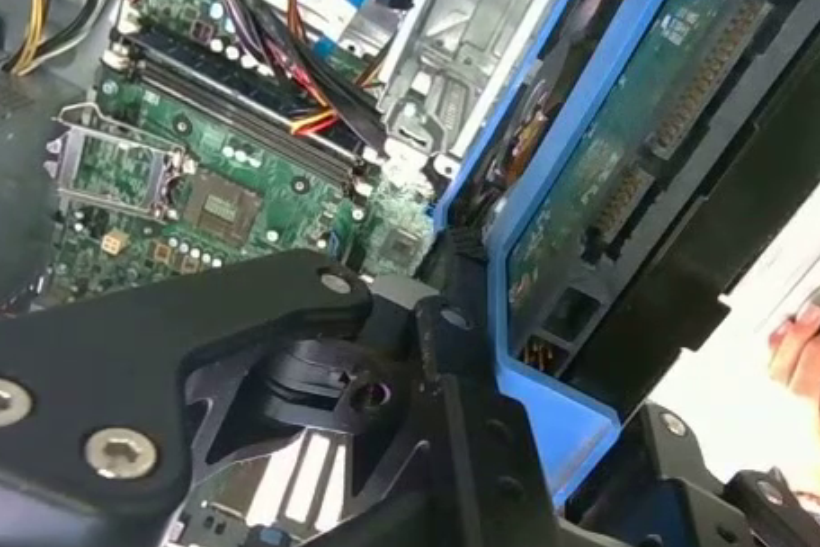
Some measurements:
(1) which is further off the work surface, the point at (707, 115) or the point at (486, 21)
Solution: the point at (707, 115)
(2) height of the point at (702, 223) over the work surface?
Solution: 327 millimetres
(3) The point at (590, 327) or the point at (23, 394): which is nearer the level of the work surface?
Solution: the point at (590, 327)
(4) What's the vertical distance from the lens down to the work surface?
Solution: 433 millimetres
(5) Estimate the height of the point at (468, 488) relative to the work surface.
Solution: 375 millimetres
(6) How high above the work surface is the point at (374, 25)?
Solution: 0 millimetres
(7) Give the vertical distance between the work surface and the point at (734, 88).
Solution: 324 millimetres
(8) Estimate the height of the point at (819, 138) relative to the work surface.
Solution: 328 millimetres
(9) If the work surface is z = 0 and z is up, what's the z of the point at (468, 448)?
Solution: 368 millimetres
